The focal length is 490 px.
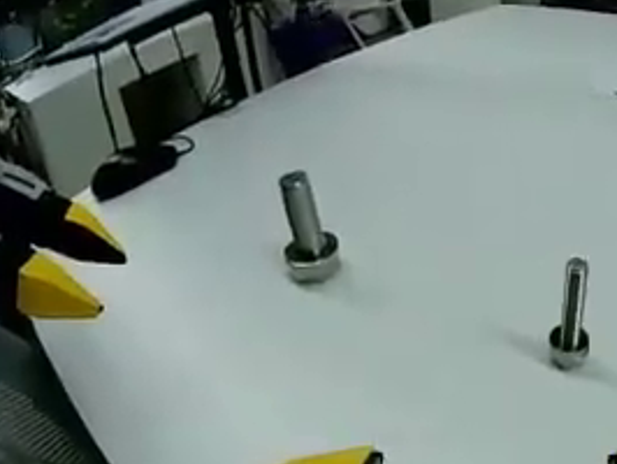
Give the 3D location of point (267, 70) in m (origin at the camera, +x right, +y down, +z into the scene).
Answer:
(-0.271, -0.901, 2.699)

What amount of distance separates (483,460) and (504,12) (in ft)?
3.485

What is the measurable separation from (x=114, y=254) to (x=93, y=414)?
0.099 metres

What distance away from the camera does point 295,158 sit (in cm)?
49.5

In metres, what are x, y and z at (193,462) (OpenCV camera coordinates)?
(-0.066, 0.113, 0.226)

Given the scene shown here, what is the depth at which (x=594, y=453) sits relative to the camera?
16.5 cm

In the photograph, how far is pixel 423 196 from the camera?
37.4 centimetres

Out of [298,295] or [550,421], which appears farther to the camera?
[298,295]

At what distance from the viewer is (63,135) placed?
2.206 metres

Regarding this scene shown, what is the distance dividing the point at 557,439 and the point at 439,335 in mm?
88

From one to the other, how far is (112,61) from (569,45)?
82.57 inches

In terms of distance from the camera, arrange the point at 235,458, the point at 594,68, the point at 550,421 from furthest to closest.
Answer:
the point at 594,68 → the point at 235,458 → the point at 550,421

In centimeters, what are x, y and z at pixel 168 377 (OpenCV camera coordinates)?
(-9.0, 8.4, 28.3)

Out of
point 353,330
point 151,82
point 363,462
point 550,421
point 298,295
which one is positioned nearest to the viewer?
point 363,462

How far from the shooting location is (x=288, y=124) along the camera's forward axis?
0.592 meters

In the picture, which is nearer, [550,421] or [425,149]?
[550,421]

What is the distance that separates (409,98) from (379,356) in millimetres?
408

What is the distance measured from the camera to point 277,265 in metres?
0.347

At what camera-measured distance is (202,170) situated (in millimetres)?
538

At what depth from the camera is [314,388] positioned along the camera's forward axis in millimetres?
246

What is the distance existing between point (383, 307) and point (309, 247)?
63 millimetres

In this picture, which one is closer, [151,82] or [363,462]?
[363,462]

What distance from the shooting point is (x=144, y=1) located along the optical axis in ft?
3.075
